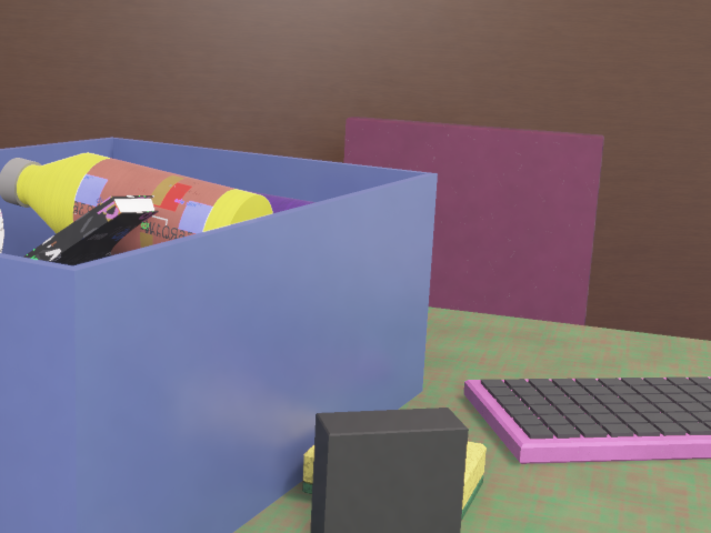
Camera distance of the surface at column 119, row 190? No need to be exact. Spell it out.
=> sixty-one centimetres
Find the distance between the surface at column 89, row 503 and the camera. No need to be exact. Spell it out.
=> forty-five centimetres
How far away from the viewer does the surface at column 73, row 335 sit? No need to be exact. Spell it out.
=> forty-three centimetres
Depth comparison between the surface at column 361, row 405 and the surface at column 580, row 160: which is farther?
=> the surface at column 580, row 160
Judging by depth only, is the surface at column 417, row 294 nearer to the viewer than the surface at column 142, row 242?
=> no
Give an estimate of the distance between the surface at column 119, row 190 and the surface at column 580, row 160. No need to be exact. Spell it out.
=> one hundred sixty-nine centimetres
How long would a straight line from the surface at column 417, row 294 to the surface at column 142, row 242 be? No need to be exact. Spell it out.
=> twenty-four centimetres
